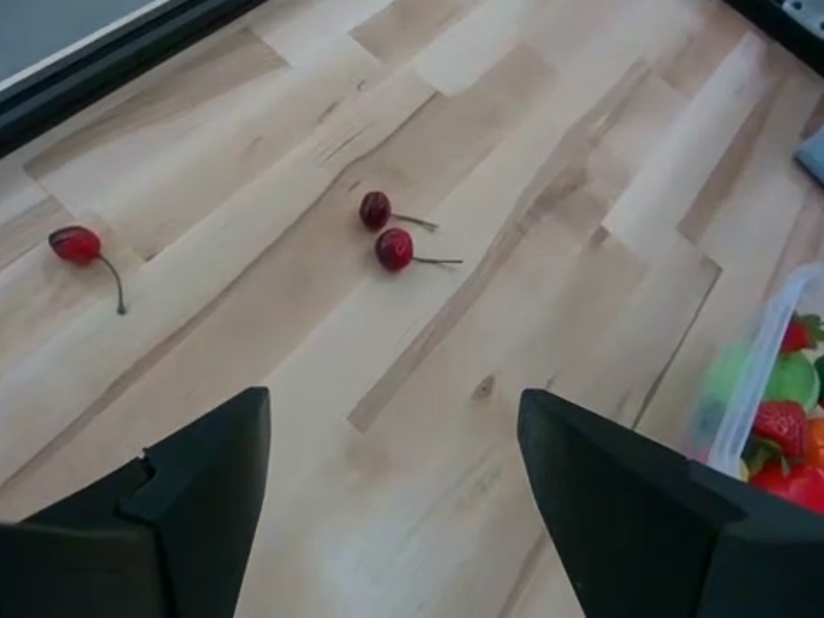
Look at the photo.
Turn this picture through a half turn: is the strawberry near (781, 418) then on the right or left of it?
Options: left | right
left
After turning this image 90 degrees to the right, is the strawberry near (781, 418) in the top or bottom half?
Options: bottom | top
bottom
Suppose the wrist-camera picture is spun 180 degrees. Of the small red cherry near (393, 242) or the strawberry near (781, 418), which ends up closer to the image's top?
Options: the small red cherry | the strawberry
the strawberry
